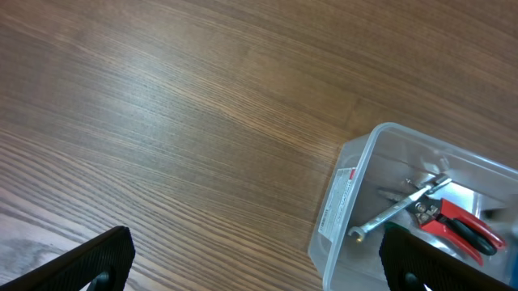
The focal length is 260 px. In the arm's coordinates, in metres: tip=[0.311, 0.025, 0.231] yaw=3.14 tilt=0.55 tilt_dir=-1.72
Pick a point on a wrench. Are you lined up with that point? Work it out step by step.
Wrench: at (441, 180)
Where the gripper would land: (241, 189)
Gap right in the image ≈ 0.279 m
Gap up in the image ≈ 0.012 m
Image right, in the arm's axes = (cos(yaw), sin(yaw)) = (cos(3.14), sin(3.14)) = (-1.000, 0.002)
Image up, in the arm's axes = (-sin(yaw), cos(yaw)) = (-0.002, -1.000)
Move = gap right * image right + gap up * image up = 0.279 * (-1.000, 0.002) + 0.012 * (-0.002, -1.000) = (-0.279, -0.011) m
Target = tip + move = (0.311, 0.025) + (-0.279, -0.011) = (0.032, 0.014) m
Distance to move = sqrt((-0.279)^2 + (-0.011)^2) = 0.279 m
Lined up (within 0.02 m)? 0.279 >= 0.02, so no
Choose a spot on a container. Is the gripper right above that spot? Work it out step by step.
Container: at (392, 154)
Where the gripper would land: (241, 189)
Gap right in the image ≈ 0.206 m
Gap up in the image ≈ 0.047 m
Image right, in the arm's axes = (cos(yaw), sin(yaw)) = (cos(3.14), sin(3.14)) = (-1.000, 0.002)
Image up, in the arm's axes = (-sin(yaw), cos(yaw)) = (-0.002, -1.000)
Move = gap right * image right + gap up * image up = 0.206 * (-1.000, 0.002) + 0.047 * (-0.002, -1.000) = (-0.206, -0.047) m
Target = tip + move = (0.311, 0.025) + (-0.206, -0.047) = (0.105, -0.022) m
Distance to move = sqrt((-0.206)^2 + (-0.047)^2) = 0.211 m
Lined up (within 0.02 m)? 0.211 >= 0.02, so no
